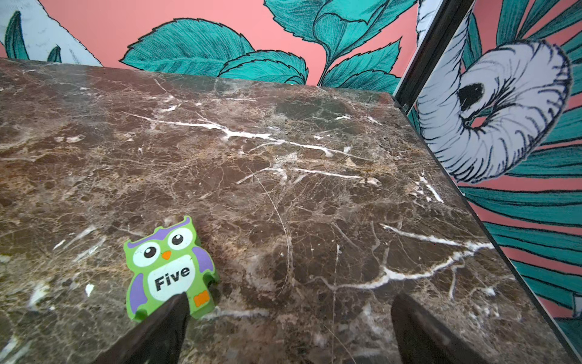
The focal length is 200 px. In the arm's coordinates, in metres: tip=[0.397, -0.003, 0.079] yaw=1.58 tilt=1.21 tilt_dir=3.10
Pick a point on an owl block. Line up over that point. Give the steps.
Owl block: at (170, 264)
Going straight down, the gripper lands at: (276, 331)
Gap right in the image ≈ -0.077 m
Gap up in the image ≈ 0.034 m
Image right, in the arm's axes = (cos(yaw), sin(yaw)) = (cos(1.58), sin(1.58)) = (-0.009, 1.000)
Image up, in the arm's axes = (-sin(yaw), cos(yaw)) = (-1.000, -0.009)
Move = gap right × image right + gap up × image up = -0.077 × (-0.009, 1.000) + 0.034 × (-1.000, -0.009) = (-0.033, -0.077) m
Target = tip + move = (0.397, -0.003) + (-0.033, -0.077) = (0.364, -0.080) m
Distance to move = √((-0.033)² + (-0.077)²) = 0.084 m
Lined up to begin with (within 0.02 m)? 0.084 ≥ 0.02, so no
